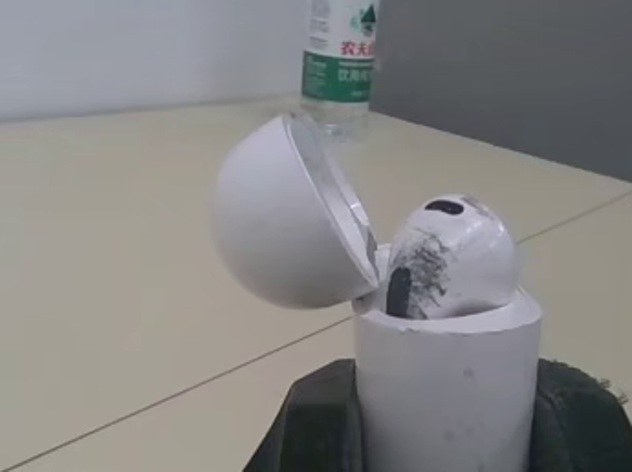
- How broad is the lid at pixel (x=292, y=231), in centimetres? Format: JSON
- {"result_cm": 1.5}
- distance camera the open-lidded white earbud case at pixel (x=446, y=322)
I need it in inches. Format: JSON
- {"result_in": 2.8}
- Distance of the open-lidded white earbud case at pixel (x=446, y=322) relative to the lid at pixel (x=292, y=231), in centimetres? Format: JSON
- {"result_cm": 1.8}
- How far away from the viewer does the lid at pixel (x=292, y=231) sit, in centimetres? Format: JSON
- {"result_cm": 7.2}
